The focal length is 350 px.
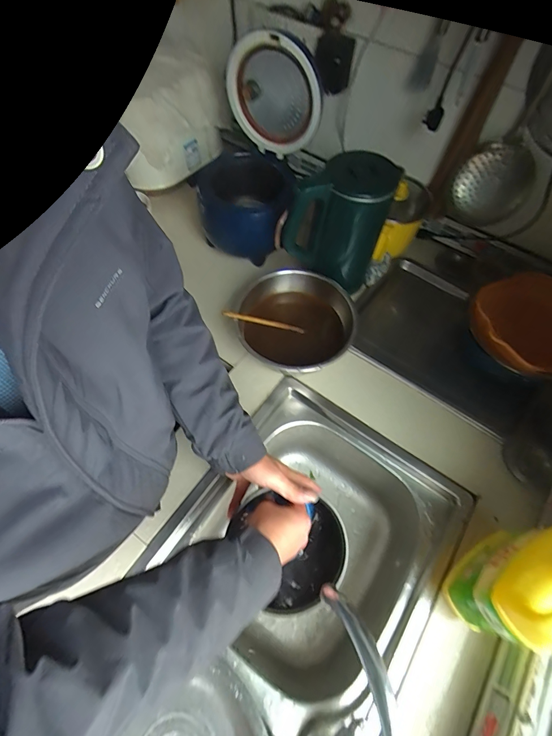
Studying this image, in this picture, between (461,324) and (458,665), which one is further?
(461,324)

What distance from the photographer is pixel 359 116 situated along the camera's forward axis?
77.6 centimetres

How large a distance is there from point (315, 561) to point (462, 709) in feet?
0.87

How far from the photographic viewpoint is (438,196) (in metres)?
0.76

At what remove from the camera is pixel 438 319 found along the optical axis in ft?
2.57

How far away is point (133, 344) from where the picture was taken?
0.29 m

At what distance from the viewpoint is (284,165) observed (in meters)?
0.79

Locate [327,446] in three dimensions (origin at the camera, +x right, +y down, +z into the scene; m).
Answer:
(0.104, 0.159, 0.715)

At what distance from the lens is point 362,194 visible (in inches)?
22.41

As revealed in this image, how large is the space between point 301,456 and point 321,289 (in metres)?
0.36

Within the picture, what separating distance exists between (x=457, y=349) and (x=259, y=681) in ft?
2.23

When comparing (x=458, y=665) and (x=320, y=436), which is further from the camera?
(x=320, y=436)

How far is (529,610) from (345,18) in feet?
3.26

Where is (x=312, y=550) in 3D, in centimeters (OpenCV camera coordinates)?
(5.4, 26.8, 51.7)

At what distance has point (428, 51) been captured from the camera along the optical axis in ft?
2.14

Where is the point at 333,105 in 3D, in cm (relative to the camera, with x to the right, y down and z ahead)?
(12.8, -58.6, 78.6)

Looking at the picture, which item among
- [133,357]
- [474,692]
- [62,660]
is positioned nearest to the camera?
[62,660]

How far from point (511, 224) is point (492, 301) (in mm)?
154

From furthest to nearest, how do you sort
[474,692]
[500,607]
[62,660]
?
[474,692]
[500,607]
[62,660]

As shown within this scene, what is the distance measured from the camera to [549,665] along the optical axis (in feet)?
1.40

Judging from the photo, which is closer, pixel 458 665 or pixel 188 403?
pixel 188 403

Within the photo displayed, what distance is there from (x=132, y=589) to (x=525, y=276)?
2.511ft

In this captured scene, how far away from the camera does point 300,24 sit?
71.8 cm
